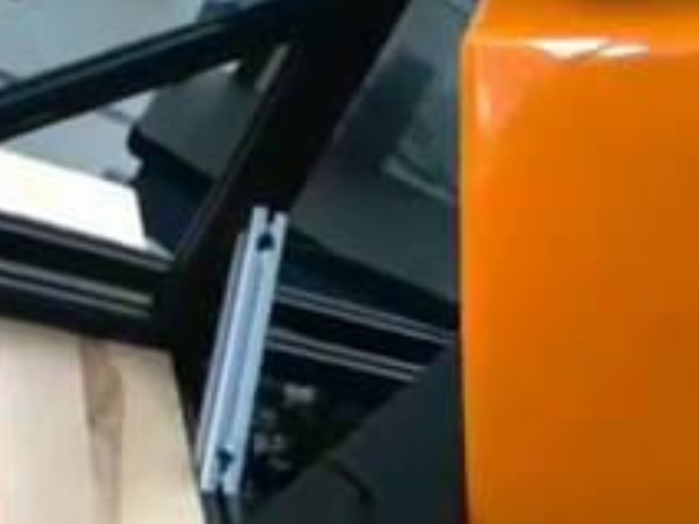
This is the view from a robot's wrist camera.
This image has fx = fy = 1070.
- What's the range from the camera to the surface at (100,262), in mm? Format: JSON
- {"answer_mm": 665}
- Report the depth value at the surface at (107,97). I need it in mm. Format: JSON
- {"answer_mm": 552}
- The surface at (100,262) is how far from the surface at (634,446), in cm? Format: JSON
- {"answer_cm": 61.8}
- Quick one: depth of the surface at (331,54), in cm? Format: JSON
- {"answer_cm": 57.5}
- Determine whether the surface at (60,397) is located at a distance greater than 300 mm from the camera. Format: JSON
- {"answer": true}
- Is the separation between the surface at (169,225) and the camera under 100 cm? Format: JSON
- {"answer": true}
